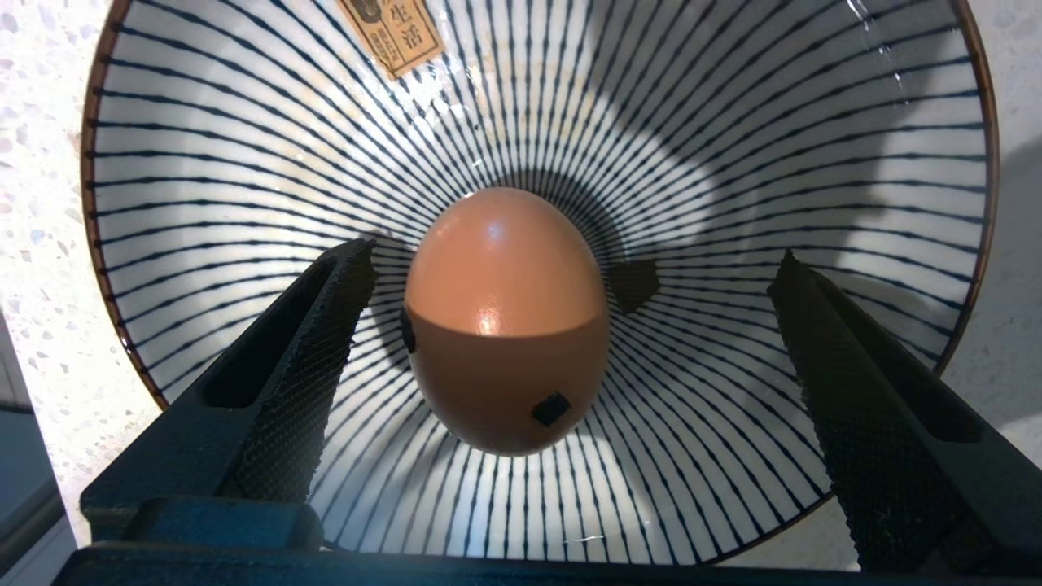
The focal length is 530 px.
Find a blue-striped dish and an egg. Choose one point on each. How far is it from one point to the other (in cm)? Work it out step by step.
Blue-striped dish: at (736, 131), depth ≈ 11.8 cm
Egg: at (505, 318), depth ≈ 9.7 cm
Difference across the image ≈ 6.6 cm
Depth difference = 11.8 - 9.7 = 2.1 cm
Straight-line distance = √(difference across the image² + depth difference²) = √(6.6² + 2.1²) = 6.9 cm
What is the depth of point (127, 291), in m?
0.113
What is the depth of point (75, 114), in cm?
12.7
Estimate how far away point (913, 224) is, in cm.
11.2
